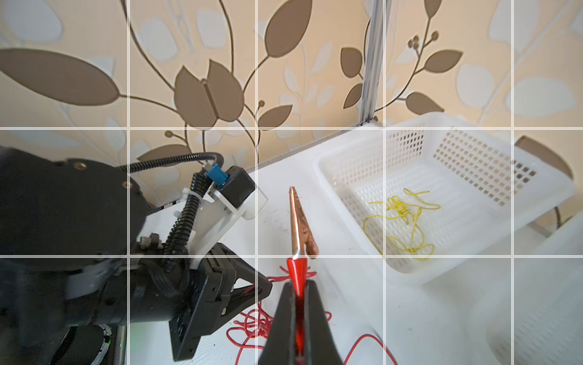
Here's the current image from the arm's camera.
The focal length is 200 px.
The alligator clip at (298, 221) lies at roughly 10.2 cm from the camera.
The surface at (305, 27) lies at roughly 48.3 cm from the camera.
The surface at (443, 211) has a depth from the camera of 41.4 cm.
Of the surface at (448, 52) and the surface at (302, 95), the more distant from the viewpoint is the surface at (302, 95).
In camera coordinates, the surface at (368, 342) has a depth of 29.1 cm.
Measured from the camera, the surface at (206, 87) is 46.0 cm away.
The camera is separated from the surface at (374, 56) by 58.7 cm.
